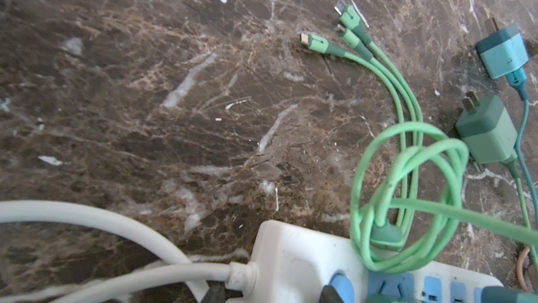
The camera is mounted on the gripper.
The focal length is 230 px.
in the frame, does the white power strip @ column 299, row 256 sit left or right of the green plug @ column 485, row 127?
left
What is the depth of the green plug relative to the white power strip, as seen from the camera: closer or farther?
farther
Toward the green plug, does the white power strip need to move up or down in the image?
up
